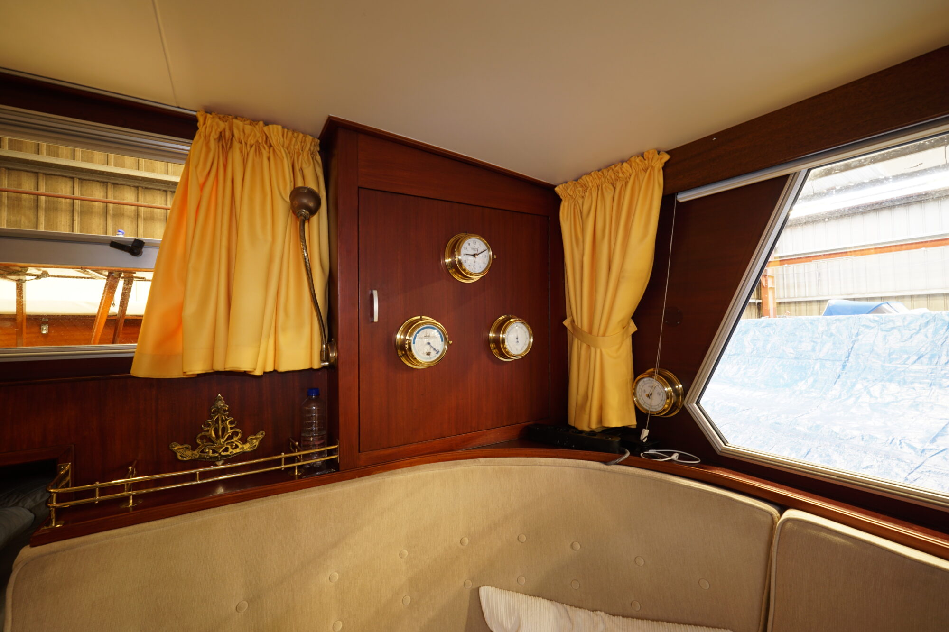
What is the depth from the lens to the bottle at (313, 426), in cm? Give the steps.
Edges: (313, 387), (313, 474)
True size parallel to the image plane ≈ 23.2 cm
Apparent size = 474 − 387 = 87 px
Focal length ≈ 400 px
Distance = focal length × true size / apparent size = 400 × 23.2 / 87 = 106.7 cm
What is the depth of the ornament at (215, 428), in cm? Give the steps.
Edges: (228, 406), (178, 458)
True size parallel to the image plane ≈ 18.5 cm
Apparent size = √((228 − 178)² + (458 − 406)²) = 72 px
Distance = focal length × true size / apparent size = 400 × 18.5 / 72 = 102.8 cm
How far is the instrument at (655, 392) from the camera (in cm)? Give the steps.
Edges: (632, 393), (684, 393)
True size parallel to the image plane ≈ 15.2 cm
Apparent size = 684 − 632 = 52 px
Distance = focal length × true size / apparent size = 400 × 15.2 / 52 = 116.9 cm
